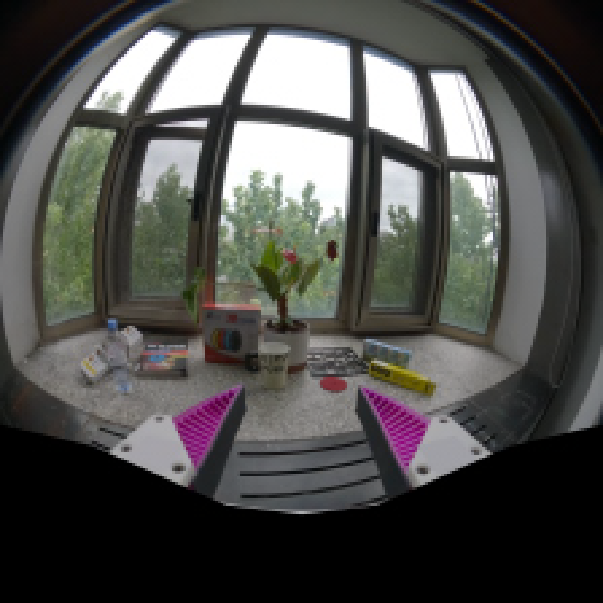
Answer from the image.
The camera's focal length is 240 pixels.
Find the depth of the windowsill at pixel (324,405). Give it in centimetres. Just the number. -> 63
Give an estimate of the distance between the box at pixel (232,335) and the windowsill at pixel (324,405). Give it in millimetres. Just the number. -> 394
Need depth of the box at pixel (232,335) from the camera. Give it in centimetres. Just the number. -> 80
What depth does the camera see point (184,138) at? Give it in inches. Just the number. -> 34
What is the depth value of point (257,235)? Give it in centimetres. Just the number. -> 108
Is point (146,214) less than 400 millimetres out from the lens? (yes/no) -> No.
